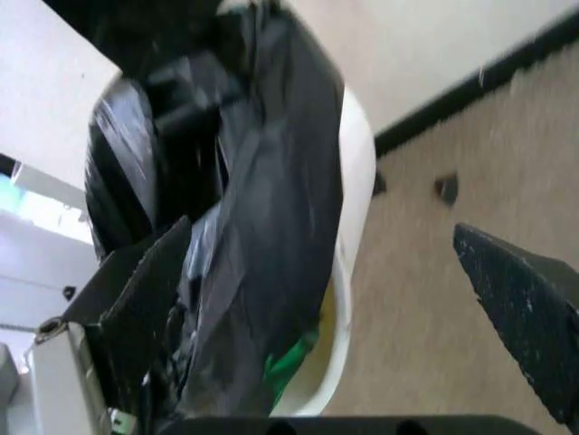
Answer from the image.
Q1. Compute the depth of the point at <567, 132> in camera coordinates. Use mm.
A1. 446 mm

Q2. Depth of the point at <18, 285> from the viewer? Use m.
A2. 1.075 m

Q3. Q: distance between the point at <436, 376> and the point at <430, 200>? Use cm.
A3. 23.7 cm

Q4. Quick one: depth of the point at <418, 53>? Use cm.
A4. 48.1 cm

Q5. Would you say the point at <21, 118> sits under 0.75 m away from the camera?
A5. yep

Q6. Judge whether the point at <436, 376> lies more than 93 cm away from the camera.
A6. nope

